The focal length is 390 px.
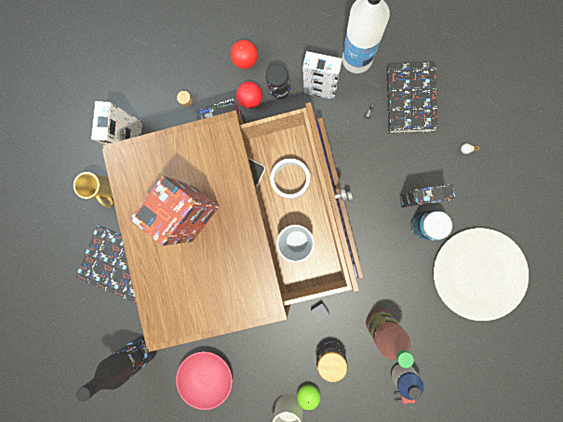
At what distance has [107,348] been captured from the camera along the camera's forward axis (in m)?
1.131

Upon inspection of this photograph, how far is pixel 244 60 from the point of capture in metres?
1.070

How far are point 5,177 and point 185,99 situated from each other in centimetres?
59.8

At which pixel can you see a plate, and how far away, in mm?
(481, 274), 1054 mm

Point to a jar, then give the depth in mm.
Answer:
(278,82), 1010 mm

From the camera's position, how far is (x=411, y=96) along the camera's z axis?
3.478ft

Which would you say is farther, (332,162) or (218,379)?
(218,379)

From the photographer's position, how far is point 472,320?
1056 mm

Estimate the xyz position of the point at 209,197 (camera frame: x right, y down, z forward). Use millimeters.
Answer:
(-149, -28, 811)

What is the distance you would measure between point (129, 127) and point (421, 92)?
2.648 ft

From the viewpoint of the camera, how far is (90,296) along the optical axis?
1141 mm

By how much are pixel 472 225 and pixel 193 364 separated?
87.1 centimetres

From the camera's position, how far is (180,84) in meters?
1.143

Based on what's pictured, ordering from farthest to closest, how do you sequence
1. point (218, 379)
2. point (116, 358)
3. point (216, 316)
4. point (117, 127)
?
point (218, 379), point (117, 127), point (116, 358), point (216, 316)

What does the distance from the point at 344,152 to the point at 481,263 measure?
0.482 metres

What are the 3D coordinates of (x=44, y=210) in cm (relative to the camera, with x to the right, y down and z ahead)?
(-70.4, -0.2, 116.1)

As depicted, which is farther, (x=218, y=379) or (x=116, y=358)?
(x=218, y=379)

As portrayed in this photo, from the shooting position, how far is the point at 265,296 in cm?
79.4

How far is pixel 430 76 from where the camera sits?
105.8 cm

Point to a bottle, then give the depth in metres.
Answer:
(365, 31), 0.870 metres
